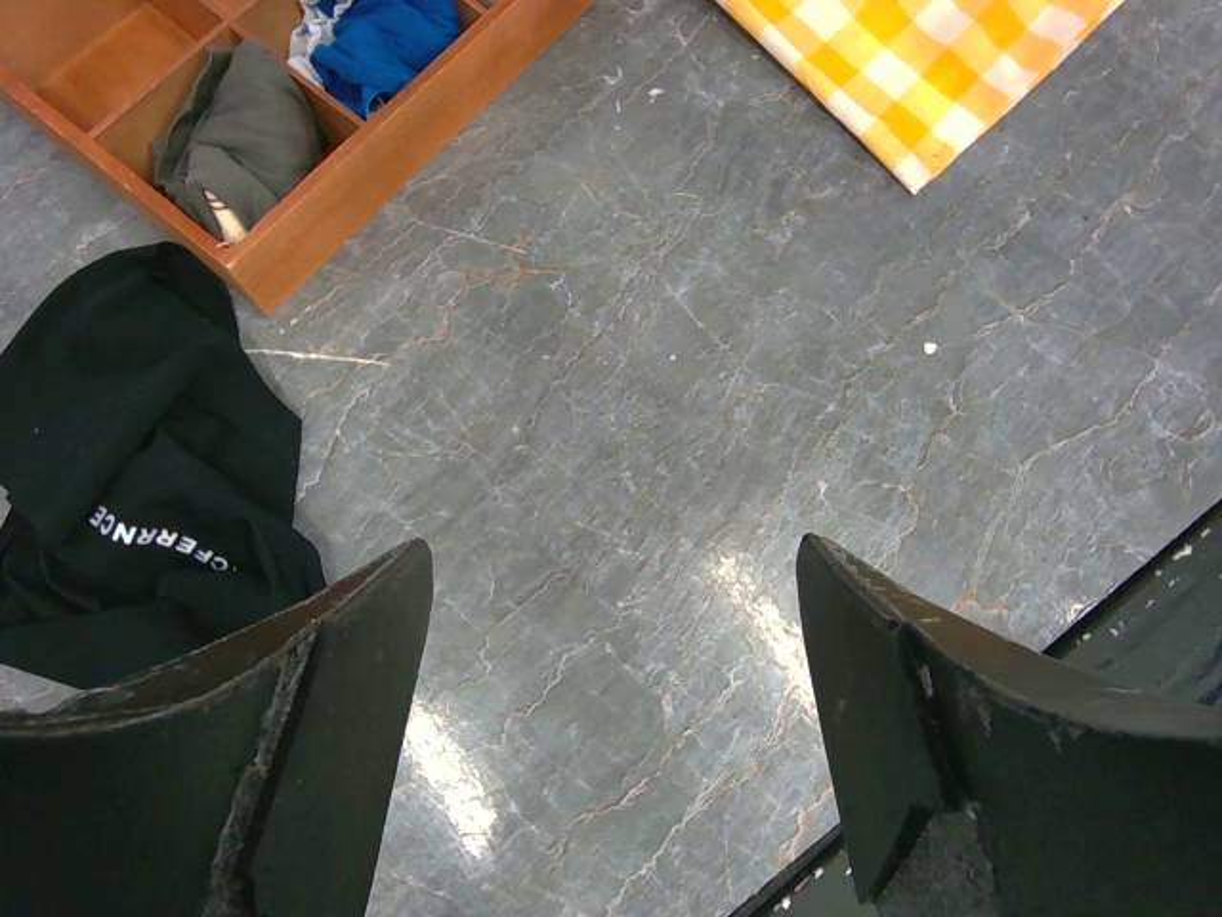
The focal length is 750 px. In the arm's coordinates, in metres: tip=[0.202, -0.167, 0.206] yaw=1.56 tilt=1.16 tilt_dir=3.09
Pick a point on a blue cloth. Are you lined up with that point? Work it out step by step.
Blue cloth: at (388, 39)
Going straight down, the gripper lands at: (580, 621)
Gap right in the image ≈ -0.096 m
Gap up in the image ≈ 0.265 m
Image right, in the arm's axes = (cos(yaw), sin(yaw)) = (cos(1.56), sin(1.56)) = (0.011, 1.000)
Image up, in the arm's axes = (-sin(yaw), cos(yaw)) = (-1.000, 0.011)
Move = gap right × image right + gap up × image up = -0.096 × (0.011, 1.000) + 0.265 × (-1.000, 0.011) = (-0.266, -0.093) m
Target = tip + move = (0.202, -0.167) + (-0.266, -0.093) = (-0.064, -0.260) m
Distance to move = √((-0.266)² + (-0.093)²) = 0.282 m
Lined up (within 0.02 m)? 0.282 ≥ 0.02, so no
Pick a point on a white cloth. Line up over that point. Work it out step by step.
White cloth: at (316, 29)
Going straight down, the gripper lands at: (580, 621)
Gap right in the image ≈ -0.133 m
Gap up in the image ≈ 0.275 m
Image right, in the arm's axes = (cos(yaw), sin(yaw)) = (cos(1.56), sin(1.56)) = (0.011, 1.000)
Image up, in the arm's axes = (-sin(yaw), cos(yaw)) = (-1.000, 0.011)
Move = gap right × image right + gap up × image up = -0.133 × (0.011, 1.000) + 0.275 × (-1.000, 0.011) = (-0.276, -0.130) m
Target = tip + move = (0.202, -0.167) + (-0.276, -0.130) = (-0.074, -0.297) m
Distance to move = √((-0.276)² + (-0.130)²) = 0.305 m
Lined up before the move (within 0.02 m)? 0.305 ≥ 0.02, so no
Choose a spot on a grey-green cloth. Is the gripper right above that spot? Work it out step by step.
Grey-green cloth: at (243, 138)
Going straight down, the gripper lands at: (580, 621)
Gap right in the image ≈ -0.155 m
Gap up in the image ≈ 0.206 m
Image right, in the arm's axes = (cos(yaw), sin(yaw)) = (cos(1.56), sin(1.56)) = (0.011, 1.000)
Image up, in the arm's axes = (-sin(yaw), cos(yaw)) = (-1.000, 0.011)
Move = gap right × image right + gap up × image up = -0.155 × (0.011, 1.000) + 0.206 × (-1.000, 0.011) = (-0.208, -0.153) m
Target = tip + move = (0.202, -0.167) + (-0.208, -0.153) = (-0.006, -0.320) m
Distance to move = √((-0.208)² + (-0.153)²) = 0.258 m
Lined up (within 0.02 m)? 0.258 ≥ 0.02, so no
